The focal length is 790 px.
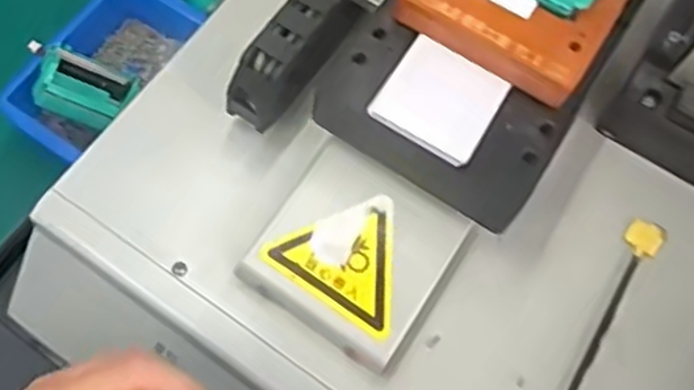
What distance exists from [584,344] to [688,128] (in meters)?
0.134

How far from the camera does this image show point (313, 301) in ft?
1.361

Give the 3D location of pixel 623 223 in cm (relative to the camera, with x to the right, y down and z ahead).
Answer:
(15.6, 1.5, 46.7)

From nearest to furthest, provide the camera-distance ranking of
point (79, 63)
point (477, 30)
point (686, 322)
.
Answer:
point (477, 30) → point (686, 322) → point (79, 63)

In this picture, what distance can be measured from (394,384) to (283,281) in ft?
0.253

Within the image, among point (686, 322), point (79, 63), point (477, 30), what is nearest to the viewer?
point (477, 30)

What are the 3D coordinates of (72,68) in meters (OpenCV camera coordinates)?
(-0.189, -0.087, 0.522)

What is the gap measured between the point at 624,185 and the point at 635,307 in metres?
0.072

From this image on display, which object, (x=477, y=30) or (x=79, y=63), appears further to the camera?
(x=79, y=63)

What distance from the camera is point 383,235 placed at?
1.403 feet

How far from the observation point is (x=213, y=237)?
43.8 centimetres

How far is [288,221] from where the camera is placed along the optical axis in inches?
16.73

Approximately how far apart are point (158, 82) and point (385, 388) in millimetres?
221

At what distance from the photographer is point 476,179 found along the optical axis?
39.3cm

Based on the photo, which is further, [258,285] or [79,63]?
[79,63]

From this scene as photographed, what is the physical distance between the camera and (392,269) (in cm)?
42.1

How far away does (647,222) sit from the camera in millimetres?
468

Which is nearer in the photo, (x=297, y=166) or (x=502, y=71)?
(x=502, y=71)

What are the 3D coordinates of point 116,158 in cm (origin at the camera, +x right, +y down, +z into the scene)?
(-13.5, -2.2, 44.9)

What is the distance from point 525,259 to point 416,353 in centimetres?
8.2

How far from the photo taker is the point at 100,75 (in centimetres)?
53.8

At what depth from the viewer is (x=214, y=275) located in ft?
1.411

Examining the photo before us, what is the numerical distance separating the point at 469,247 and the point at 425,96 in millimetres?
97
